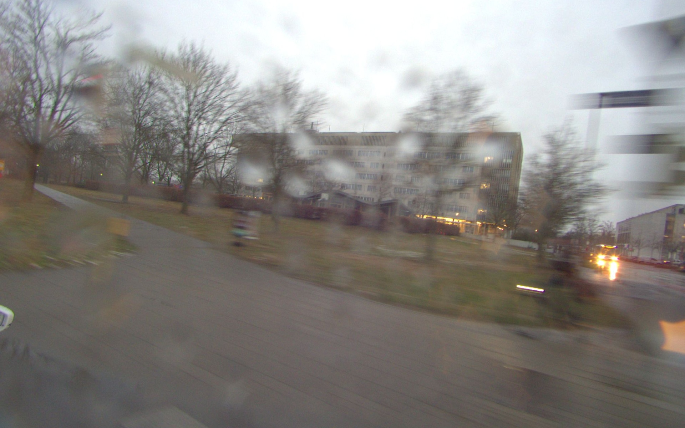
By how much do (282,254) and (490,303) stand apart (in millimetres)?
6205

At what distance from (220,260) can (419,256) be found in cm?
1380

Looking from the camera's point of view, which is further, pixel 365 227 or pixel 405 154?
pixel 365 227

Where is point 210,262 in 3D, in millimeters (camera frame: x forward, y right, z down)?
(8343, -3163, 895)

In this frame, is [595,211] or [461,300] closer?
[461,300]

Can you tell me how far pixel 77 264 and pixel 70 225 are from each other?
581cm

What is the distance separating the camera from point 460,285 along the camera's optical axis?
34.6 feet

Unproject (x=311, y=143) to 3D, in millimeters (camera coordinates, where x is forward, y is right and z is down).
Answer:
(20248, -1841, -4441)

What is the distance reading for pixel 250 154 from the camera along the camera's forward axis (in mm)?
10702

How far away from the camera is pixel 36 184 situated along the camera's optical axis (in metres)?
18.8

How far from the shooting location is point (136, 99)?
4.61 meters

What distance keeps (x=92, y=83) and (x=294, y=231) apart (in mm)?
23243

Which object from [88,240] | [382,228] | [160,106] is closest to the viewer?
[160,106]

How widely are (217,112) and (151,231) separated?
876 centimetres

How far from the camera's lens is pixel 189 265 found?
775cm

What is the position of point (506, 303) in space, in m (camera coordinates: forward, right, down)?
(8.70, 4.02, 1.90)

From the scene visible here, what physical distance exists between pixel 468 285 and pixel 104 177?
9.77 metres

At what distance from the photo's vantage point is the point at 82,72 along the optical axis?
4029mm

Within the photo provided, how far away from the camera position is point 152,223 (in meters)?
15.8

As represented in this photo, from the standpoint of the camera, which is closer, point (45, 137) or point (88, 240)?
point (88, 240)

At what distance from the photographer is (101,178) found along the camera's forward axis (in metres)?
4.28

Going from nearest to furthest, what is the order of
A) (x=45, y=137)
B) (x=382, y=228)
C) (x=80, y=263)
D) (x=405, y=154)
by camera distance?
(x=80, y=263)
(x=405, y=154)
(x=45, y=137)
(x=382, y=228)

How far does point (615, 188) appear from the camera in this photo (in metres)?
19.8
